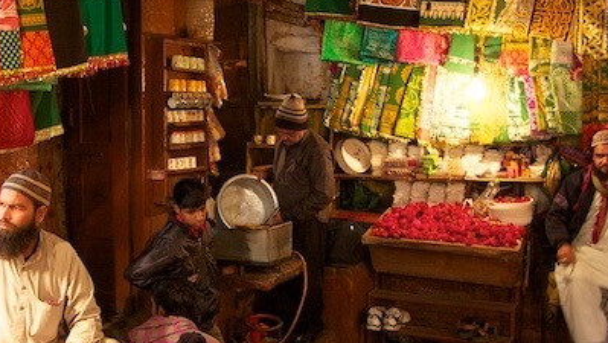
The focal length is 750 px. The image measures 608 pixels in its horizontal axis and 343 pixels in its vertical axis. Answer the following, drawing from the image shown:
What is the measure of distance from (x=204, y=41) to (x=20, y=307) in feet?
12.6

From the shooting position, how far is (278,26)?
30.0 ft

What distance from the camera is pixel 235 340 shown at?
19.8 feet

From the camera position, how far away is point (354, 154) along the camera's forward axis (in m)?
8.88

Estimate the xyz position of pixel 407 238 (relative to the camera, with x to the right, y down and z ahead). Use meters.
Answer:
(0.93, 0.62, 7.05)

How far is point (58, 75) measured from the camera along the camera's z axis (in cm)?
471

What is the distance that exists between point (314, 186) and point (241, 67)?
246 centimetres

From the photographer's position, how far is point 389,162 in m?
8.68

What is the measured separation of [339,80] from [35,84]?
14.2ft

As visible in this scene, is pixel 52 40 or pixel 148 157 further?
pixel 148 157

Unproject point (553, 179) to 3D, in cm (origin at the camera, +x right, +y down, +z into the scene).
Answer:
(256, 10, 825)

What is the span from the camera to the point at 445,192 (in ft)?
28.1

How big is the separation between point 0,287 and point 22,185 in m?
0.53

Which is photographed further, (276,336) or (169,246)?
(276,336)

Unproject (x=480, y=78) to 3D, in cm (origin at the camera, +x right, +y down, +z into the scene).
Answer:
(182, -96, 830)

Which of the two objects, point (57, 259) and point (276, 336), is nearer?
point (57, 259)

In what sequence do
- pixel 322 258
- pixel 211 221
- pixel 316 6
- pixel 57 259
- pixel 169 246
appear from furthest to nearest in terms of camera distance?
1. pixel 316 6
2. pixel 322 258
3. pixel 211 221
4. pixel 169 246
5. pixel 57 259

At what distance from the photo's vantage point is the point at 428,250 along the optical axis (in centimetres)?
691

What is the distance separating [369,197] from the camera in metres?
8.99

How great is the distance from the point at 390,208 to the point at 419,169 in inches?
27.3

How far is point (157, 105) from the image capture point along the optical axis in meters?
6.28

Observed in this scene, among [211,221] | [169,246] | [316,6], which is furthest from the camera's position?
[316,6]

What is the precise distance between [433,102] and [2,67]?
5181 mm
